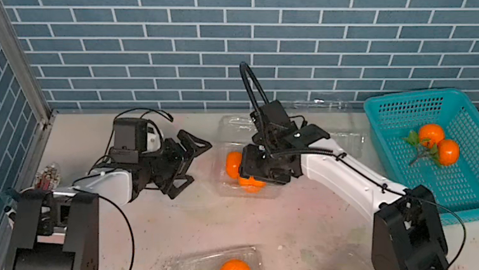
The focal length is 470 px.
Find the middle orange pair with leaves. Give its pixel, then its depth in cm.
(429, 135), 112.9 cm
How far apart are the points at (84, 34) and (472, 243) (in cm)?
98.5
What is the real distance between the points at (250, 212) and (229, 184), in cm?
8.5
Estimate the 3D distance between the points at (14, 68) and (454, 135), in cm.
108.9
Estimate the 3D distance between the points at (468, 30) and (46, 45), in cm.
99.2
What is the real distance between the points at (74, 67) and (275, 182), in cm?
59.4
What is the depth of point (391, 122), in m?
1.171
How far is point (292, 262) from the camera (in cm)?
96.7
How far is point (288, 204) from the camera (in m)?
1.054
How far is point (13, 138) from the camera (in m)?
1.124
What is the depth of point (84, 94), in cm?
122.7
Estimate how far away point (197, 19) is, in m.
1.060
